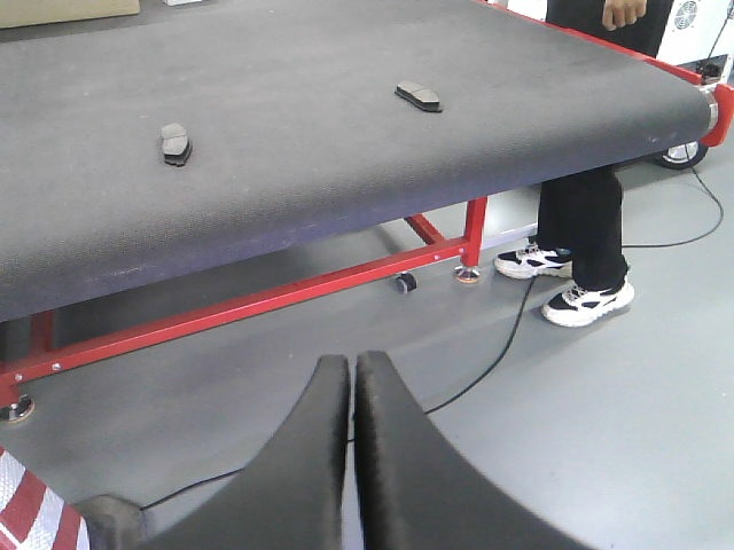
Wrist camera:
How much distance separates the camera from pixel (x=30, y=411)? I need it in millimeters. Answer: 1460 millimeters
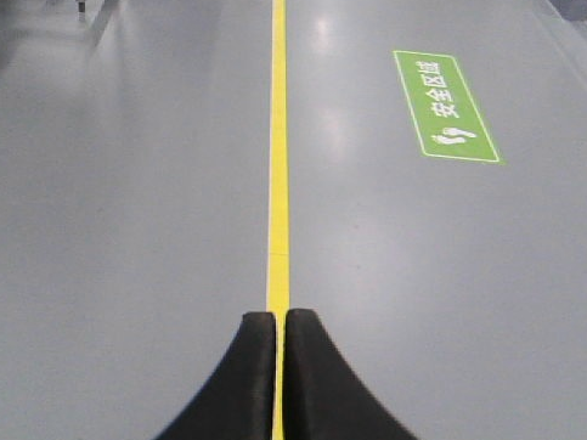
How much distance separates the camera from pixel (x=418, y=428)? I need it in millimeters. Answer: 1253 millimeters
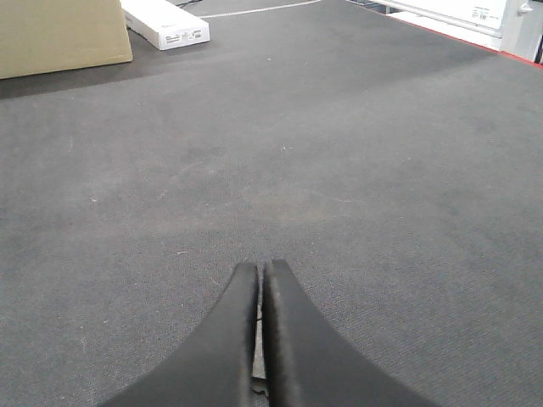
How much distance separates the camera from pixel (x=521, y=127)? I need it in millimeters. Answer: 660 millimeters
